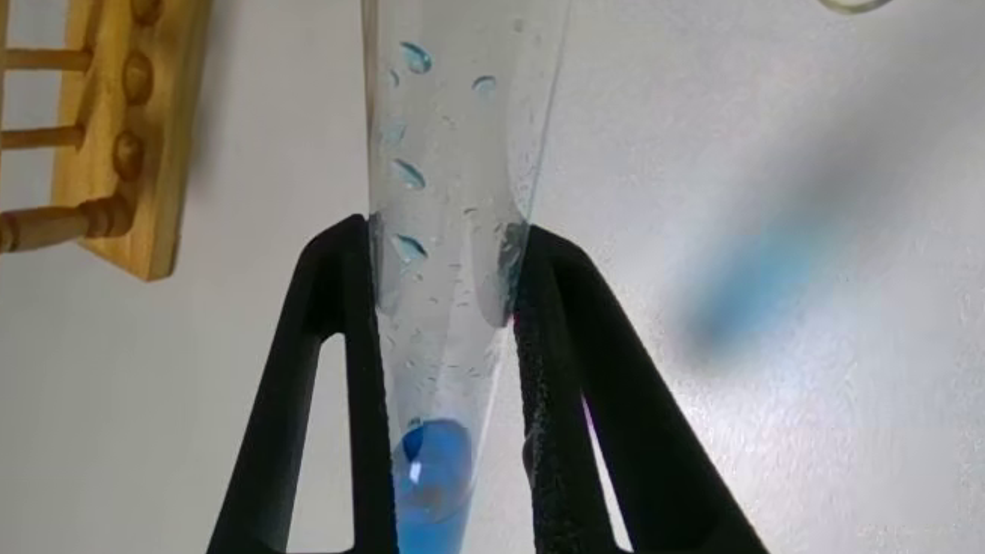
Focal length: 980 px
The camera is 24 cm above the work surface.
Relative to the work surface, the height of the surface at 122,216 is 2 cm.
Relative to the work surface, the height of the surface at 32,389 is 0 cm.
